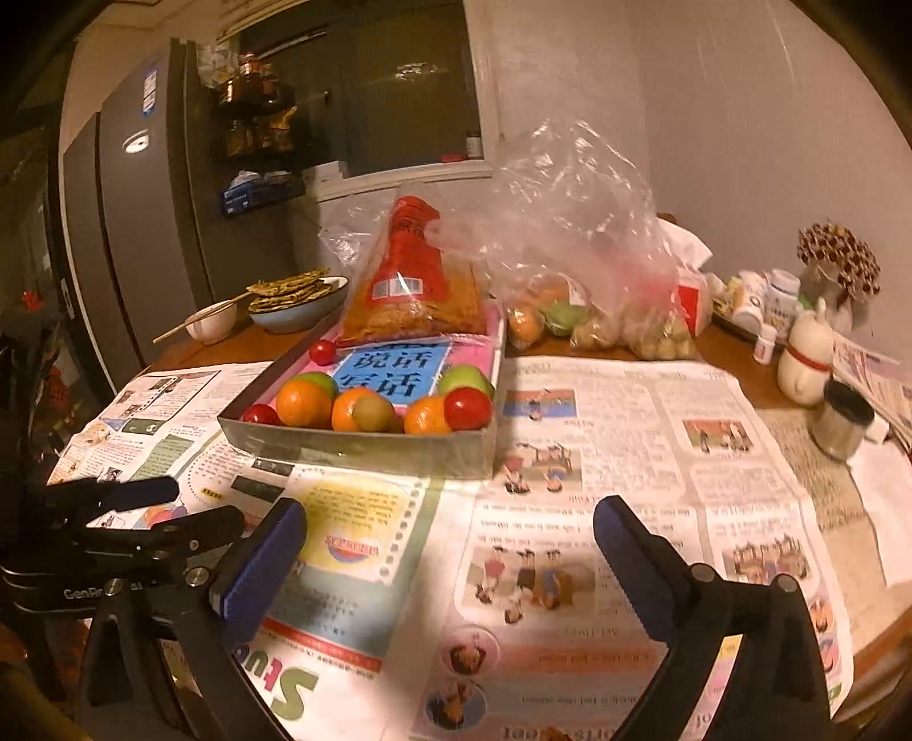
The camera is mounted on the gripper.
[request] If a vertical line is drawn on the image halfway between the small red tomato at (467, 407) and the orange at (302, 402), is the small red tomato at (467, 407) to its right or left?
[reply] right
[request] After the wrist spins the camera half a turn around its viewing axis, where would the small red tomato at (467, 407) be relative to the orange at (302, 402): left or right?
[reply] left
